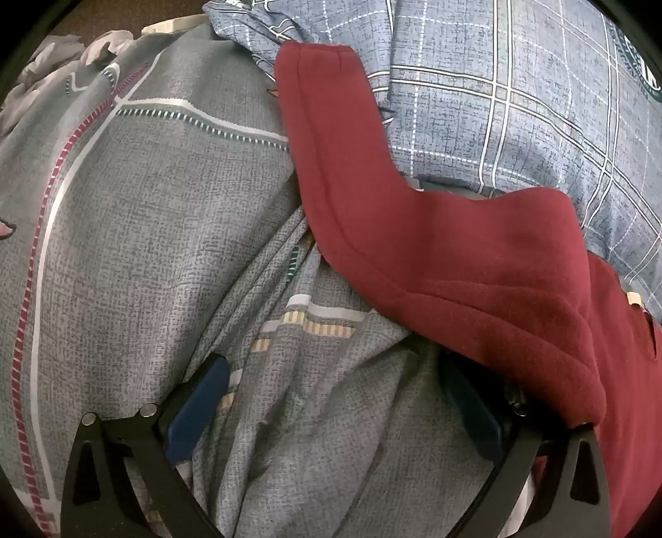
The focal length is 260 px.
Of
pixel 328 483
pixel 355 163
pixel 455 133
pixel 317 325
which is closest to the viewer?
pixel 328 483

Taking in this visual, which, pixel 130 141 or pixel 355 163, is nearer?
pixel 130 141

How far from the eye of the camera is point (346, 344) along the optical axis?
0.103 meters

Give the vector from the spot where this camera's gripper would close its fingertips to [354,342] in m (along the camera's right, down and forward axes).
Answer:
(0.010, -0.009, -0.029)

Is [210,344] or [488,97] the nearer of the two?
[210,344]

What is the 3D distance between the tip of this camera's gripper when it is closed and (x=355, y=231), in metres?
0.063

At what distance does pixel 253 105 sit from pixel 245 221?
0.312 feet

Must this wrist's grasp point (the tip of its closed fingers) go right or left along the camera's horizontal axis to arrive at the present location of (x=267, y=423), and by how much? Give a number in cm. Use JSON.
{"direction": "left", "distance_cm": 2.3}

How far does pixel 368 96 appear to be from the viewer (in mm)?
172

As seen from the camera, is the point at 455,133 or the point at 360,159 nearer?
the point at 360,159

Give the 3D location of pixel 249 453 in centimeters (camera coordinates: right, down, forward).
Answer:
(-2.9, 6.2, 7.2)

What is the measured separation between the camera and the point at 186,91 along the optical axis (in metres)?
0.105

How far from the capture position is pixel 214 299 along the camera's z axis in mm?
95

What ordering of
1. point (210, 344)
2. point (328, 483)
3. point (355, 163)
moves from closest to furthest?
point (328, 483) → point (210, 344) → point (355, 163)

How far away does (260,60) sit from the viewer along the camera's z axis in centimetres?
15.9

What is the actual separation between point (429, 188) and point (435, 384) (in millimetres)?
183

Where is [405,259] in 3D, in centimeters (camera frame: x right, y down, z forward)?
(3.7, -0.9, 12.6)

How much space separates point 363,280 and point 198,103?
14.0 cm

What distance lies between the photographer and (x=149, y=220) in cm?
8.5

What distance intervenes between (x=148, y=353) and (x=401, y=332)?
0.101 metres

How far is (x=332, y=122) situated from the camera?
0.158m

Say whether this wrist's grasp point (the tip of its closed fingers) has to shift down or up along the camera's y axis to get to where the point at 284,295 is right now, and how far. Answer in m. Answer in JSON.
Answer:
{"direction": "up", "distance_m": 0.027}

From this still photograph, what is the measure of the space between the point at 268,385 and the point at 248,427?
0.73 inches

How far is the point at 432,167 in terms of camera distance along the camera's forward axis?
0.737ft

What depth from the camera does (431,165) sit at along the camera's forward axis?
0.224 metres

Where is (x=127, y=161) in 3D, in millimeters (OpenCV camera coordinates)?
(-92, -52, 80)

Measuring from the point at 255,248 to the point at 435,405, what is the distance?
10.4 centimetres
